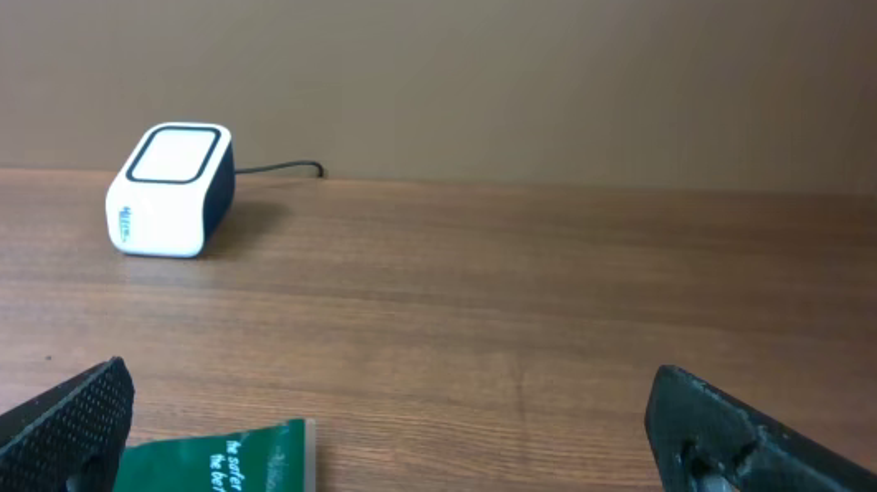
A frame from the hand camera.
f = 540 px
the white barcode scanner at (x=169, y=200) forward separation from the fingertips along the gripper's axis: 34 centimeters
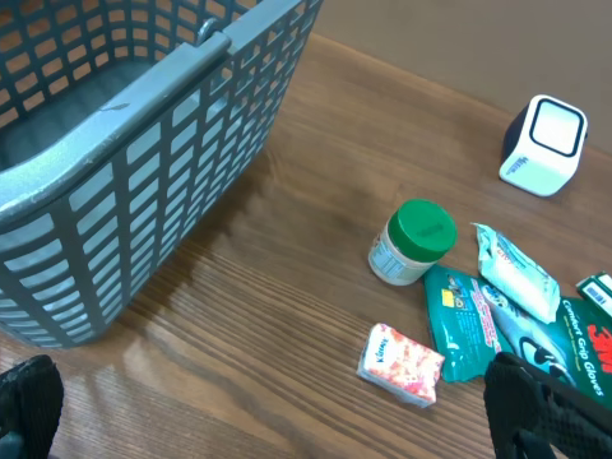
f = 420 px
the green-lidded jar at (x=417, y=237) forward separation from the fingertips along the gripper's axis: 30 centimeters
